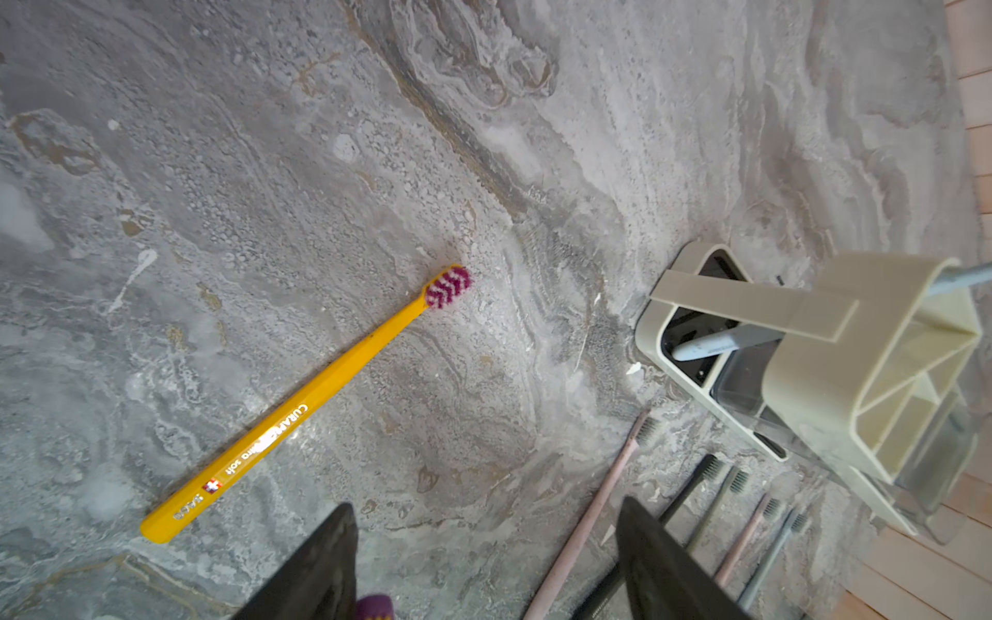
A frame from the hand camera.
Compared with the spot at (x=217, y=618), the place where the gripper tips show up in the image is higher.
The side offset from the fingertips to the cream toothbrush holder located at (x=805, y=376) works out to 5 inches right.
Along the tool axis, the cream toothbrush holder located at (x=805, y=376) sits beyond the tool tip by 2 inches.
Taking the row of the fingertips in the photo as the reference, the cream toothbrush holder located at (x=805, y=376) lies above it.
